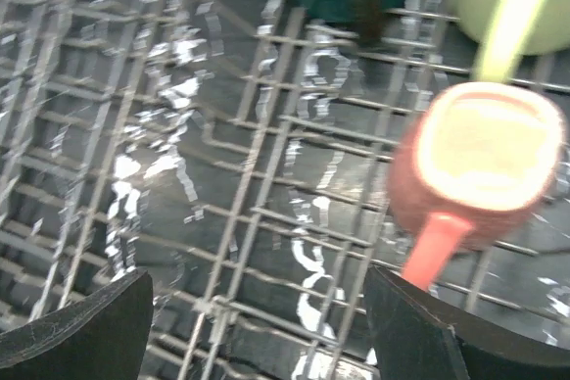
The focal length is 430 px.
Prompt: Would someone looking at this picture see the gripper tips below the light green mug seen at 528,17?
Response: yes

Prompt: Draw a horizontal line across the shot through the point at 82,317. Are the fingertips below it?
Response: no

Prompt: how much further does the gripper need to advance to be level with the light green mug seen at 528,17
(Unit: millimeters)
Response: 78

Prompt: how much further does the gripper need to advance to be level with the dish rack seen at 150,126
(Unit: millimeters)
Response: 156

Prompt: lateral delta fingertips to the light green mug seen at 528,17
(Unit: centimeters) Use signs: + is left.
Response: -10.2

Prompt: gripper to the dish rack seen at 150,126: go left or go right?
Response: left

